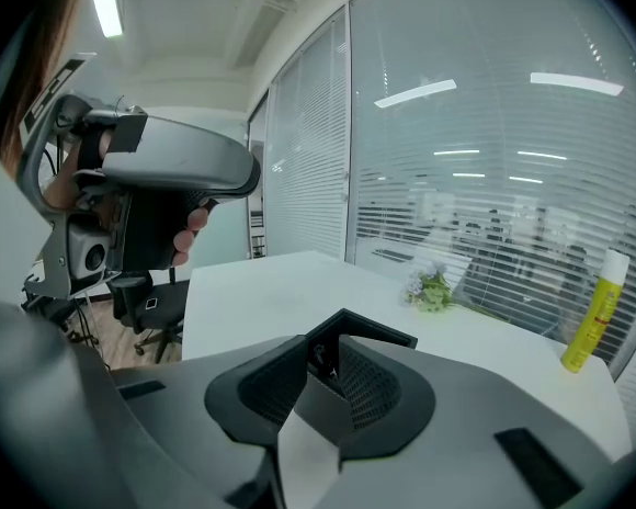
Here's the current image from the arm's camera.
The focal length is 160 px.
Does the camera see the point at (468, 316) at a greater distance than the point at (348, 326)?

Yes

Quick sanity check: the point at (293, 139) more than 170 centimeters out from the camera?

No

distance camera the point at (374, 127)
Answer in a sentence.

The point at (374, 127) appears at a camera distance of 51.4 centimeters.

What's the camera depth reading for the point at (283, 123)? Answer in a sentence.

The z-distance from the camera to the point at (283, 123) is 107.5 centimeters.

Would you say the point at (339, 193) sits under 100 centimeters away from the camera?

Yes

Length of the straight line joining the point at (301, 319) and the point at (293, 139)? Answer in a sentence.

A straight line from the point at (301, 319) to the point at (293, 139) would be 112.1 centimeters long.

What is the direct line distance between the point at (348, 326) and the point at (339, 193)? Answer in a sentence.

The distance separating the point at (348, 326) and the point at (339, 193) is roughly 64.6 centimeters.

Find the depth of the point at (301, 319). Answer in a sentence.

The estimated depth of the point at (301, 319) from the camera is 33.9 centimeters.

